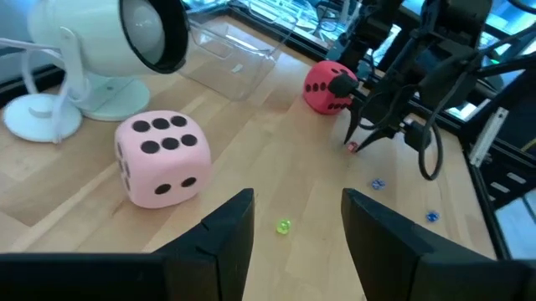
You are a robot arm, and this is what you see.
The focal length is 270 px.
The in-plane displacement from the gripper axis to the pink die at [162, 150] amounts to 0.12 metres left and 0.04 metres down.
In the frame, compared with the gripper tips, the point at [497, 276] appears lower.
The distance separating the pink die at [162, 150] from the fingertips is 0.22 metres.
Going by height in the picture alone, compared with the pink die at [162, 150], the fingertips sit lower.
